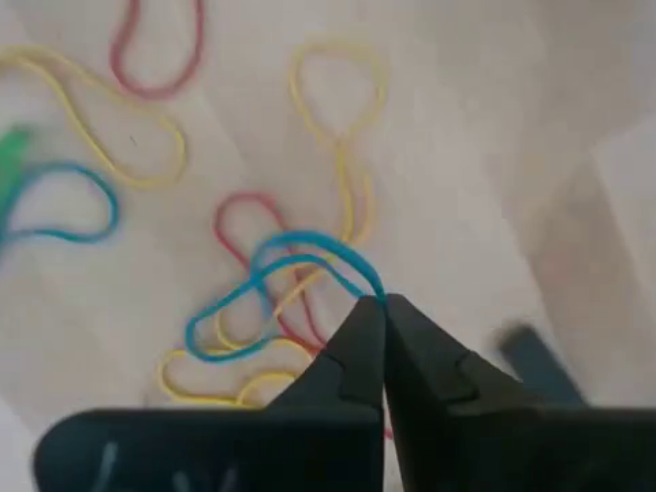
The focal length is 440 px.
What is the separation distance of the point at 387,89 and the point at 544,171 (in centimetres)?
8.5

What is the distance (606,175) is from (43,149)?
0.818 feet

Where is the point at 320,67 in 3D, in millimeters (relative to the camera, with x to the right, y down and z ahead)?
(-3, -74, 182)

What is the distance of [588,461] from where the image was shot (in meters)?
0.035

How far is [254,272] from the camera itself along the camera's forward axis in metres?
0.196

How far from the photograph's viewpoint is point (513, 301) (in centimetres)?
21.9

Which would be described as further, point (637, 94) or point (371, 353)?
point (637, 94)

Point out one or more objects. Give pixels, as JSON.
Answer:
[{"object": "blue rubber band", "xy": [299, 239]}, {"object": "yellow band", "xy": [340, 163]}]

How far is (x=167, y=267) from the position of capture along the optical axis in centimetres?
19.0

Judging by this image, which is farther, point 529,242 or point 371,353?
point 529,242

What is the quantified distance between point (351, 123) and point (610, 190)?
0.432 ft

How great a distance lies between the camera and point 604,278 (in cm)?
22.4

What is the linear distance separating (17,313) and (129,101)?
0.101 m

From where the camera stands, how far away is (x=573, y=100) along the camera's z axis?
202 millimetres

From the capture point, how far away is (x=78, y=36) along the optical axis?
166mm

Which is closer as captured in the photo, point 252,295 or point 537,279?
point 252,295

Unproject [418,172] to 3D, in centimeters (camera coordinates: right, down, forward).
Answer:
(4.0, -3.3, 19.8)

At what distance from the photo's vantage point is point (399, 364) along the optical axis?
7.7 centimetres
